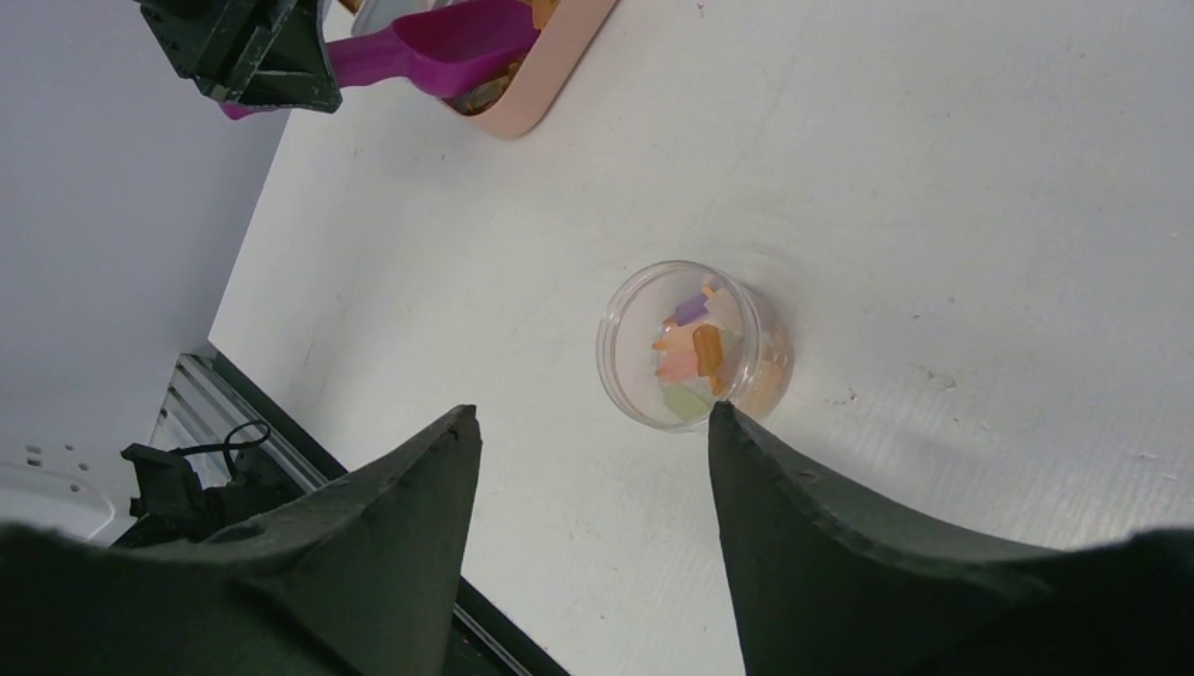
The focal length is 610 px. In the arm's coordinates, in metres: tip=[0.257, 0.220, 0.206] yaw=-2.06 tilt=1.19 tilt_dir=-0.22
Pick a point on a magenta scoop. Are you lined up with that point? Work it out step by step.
Magenta scoop: at (445, 48)
Where the gripper would land if lowered vertically: (806, 451)
Offset right in the image: about -0.191 m
Offset up in the image: about 0.264 m
Image right, in the arm's axes = (cos(yaw), sin(yaw)) = (cos(-2.06), sin(-2.06)) = (-0.470, -0.883)
Image up, in the arm's axes = (-sin(yaw), cos(yaw)) = (0.883, -0.470)
Move = offset right * image right + offset up * image up = -0.191 * (-0.470, -0.883) + 0.264 * (0.883, -0.470) = (0.323, 0.045) m
Goal = tip + move = (0.257, 0.220) + (0.323, 0.045) = (0.580, 0.265) m
Distance to move = sqrt(0.323^2 + 0.045^2) = 0.326 m
Lined up (within 0.02 m)? 0.326 >= 0.02, so no
